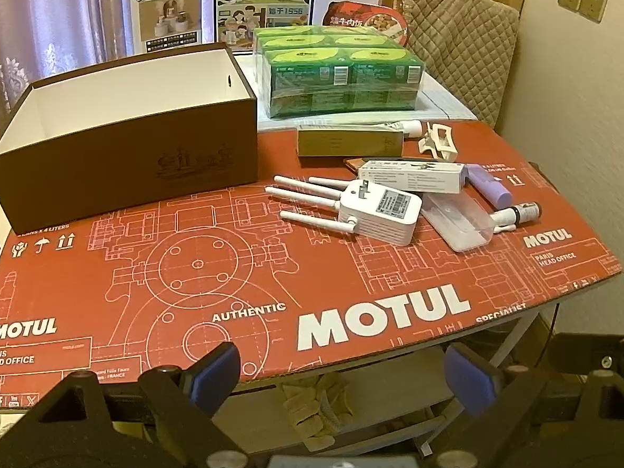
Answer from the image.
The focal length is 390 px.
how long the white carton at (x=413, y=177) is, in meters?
It comes to about 0.132 m.
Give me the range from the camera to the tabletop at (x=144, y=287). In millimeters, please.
It's 355 mm away.
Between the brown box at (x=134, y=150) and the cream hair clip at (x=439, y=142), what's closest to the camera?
The brown box is nearer the lens.
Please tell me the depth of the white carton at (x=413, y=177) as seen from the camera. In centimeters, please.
Looks like 45.5 cm.
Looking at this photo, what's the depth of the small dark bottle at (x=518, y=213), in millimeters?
Roughly 466 mm from the viewpoint.
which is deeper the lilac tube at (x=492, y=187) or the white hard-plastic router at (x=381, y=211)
The lilac tube is further away.
